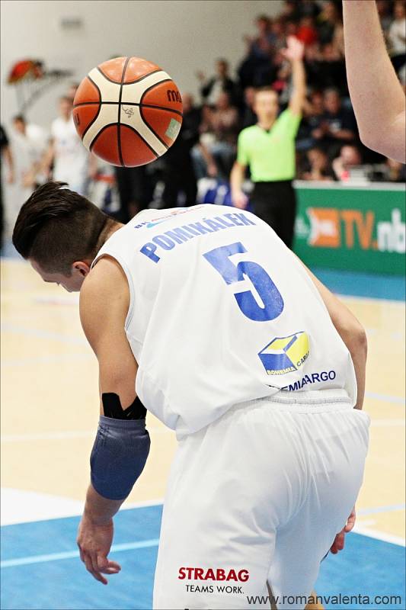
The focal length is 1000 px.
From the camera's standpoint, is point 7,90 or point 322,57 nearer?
point 322,57

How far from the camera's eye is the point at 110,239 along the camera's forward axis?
2.40m

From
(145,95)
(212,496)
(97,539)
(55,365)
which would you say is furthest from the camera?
(55,365)

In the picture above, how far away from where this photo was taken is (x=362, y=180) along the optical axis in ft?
44.4

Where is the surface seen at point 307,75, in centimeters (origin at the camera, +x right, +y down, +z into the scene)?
(190, -418, 1817)

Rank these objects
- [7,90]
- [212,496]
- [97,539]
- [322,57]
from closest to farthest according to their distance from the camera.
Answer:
[212,496]
[97,539]
[322,57]
[7,90]

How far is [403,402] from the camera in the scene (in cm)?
683

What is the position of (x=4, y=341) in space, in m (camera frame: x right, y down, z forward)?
(-1.85, 0.34, 9.27)

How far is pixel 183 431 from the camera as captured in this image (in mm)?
2225

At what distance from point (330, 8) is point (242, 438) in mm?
17663

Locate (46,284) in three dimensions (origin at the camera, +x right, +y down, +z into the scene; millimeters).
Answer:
(-2139, -277, 13664)

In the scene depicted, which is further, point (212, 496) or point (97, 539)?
point (97, 539)

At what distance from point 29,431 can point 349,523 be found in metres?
3.80

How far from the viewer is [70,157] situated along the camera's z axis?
49.1ft

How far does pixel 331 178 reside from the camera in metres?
15.0

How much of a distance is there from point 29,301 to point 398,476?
285 inches

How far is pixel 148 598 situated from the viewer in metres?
3.91

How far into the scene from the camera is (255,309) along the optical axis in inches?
88.2

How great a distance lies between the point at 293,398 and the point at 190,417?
24cm

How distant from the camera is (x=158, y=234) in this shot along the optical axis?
238 centimetres

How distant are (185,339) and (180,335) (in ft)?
0.05

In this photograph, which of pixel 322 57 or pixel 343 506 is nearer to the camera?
pixel 343 506

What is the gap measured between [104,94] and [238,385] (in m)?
1.88
